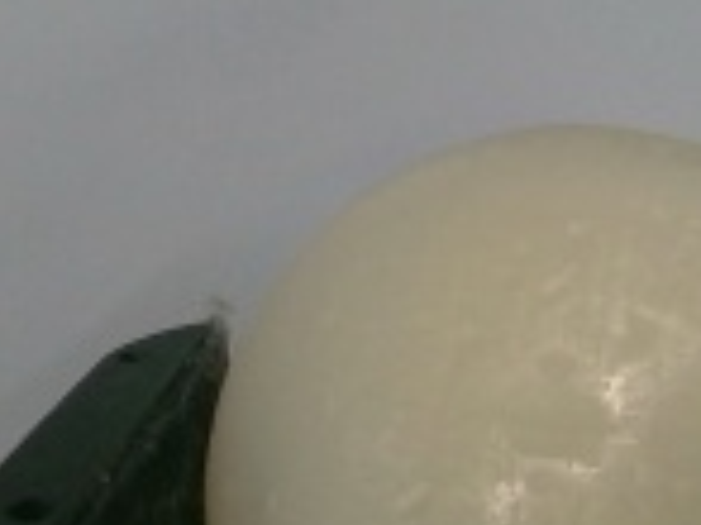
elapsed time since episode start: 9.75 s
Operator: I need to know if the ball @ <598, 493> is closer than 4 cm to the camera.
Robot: nope
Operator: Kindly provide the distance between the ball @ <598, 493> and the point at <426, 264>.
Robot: approx. 2.2 cm
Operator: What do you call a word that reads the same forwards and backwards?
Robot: A palindrome
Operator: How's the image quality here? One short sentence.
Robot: It's soft and blurry, with low detail.
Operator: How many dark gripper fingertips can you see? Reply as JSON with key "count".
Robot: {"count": 1}
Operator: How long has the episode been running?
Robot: 9.75 s
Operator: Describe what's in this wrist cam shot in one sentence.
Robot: A smooth, rounded cream-coloured object with shiny highlights sits at the right against a plain grey background, with the tip of a dark gripper finger at the lower left.
